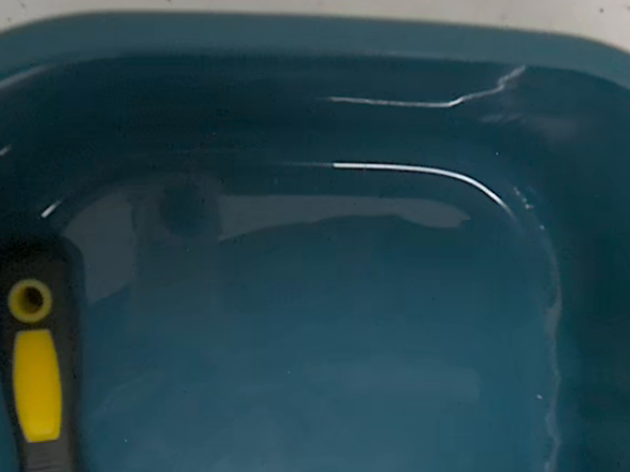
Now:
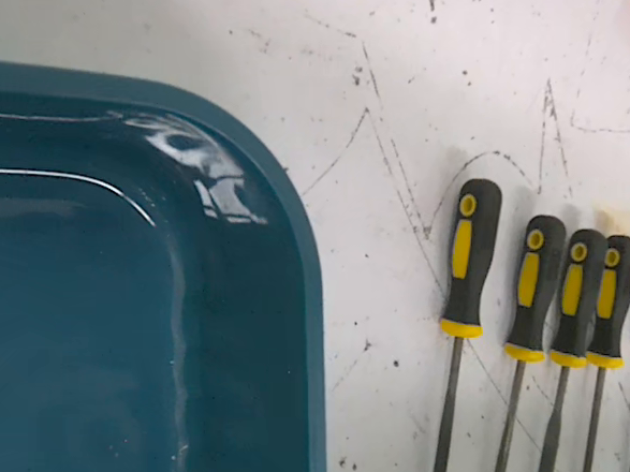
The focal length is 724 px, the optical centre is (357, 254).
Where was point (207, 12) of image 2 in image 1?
out of view
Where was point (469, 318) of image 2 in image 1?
out of view
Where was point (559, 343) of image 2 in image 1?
out of view
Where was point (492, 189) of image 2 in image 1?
out of view
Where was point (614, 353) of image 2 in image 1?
out of view
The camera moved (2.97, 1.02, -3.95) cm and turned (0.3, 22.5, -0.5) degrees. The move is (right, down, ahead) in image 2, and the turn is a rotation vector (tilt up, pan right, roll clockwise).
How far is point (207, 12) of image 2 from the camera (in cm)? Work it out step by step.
Match in image 1: out of view, so can't triangulate
Depth by eye: about 24.0 cm
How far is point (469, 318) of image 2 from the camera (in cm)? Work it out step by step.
Match in image 1: out of view, so can't triangulate
Depth by eye: about 29.8 cm
